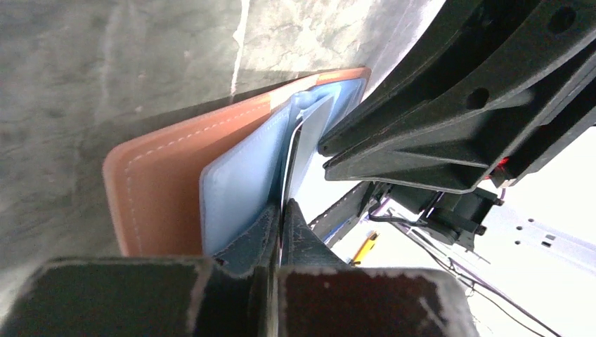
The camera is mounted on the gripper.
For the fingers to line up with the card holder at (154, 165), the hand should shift 0.034 m to the left.
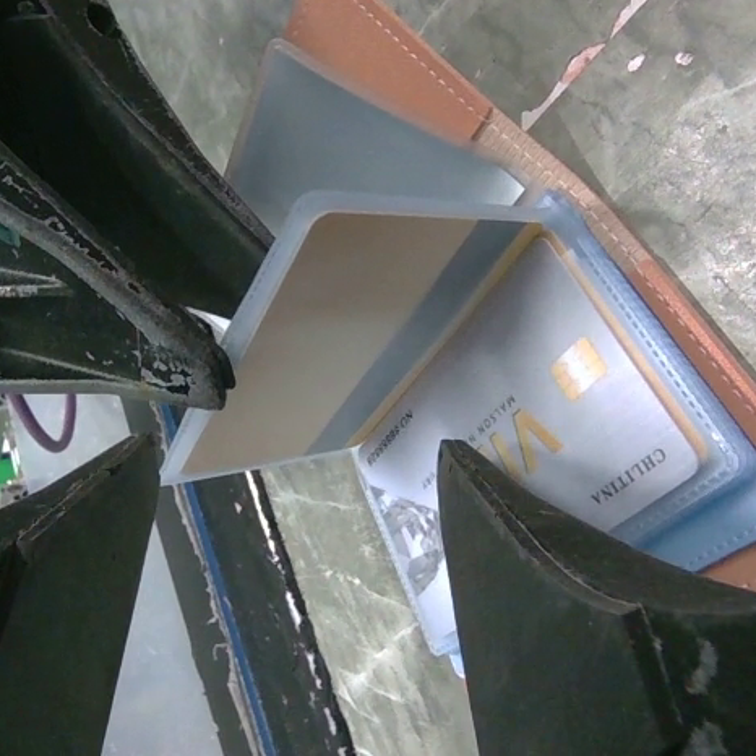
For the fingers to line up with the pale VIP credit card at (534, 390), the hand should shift 0.050 m to the right.
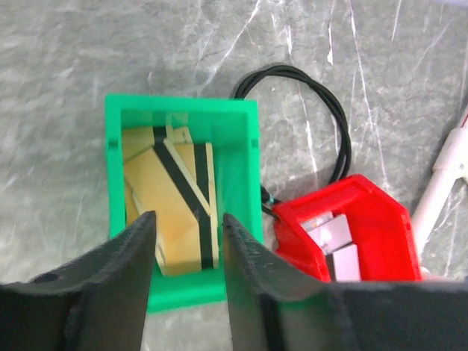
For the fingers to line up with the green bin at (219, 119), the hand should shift 0.019 m to the right.
